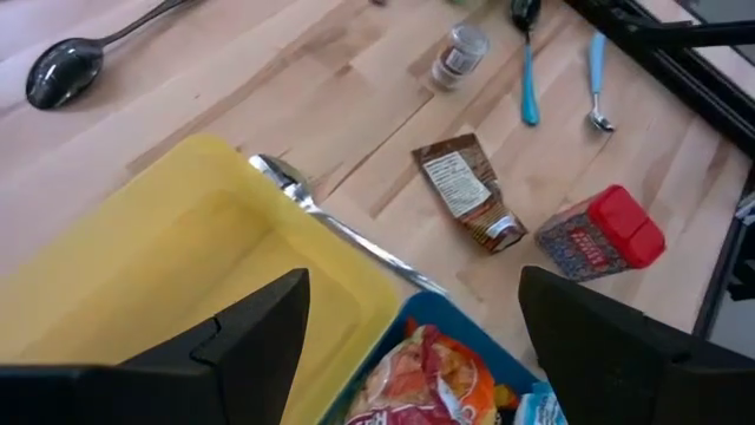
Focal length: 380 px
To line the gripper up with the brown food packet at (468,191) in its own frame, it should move 7.2 centimetres right and 4.7 centimetres down.
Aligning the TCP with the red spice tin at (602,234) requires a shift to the right.
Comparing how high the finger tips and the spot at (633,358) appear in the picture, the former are higher.
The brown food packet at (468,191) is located 26.7 centimetres from the end effector's fingertips.
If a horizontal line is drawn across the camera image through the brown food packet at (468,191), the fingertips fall below it.
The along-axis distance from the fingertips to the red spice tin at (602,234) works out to 19.2 centimetres.
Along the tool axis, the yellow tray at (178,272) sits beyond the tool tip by 16.0 centimetres.
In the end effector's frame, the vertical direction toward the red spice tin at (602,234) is down.
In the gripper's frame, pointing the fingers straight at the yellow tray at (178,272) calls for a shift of 16.4 centimetres left and 8.3 centimetres down.
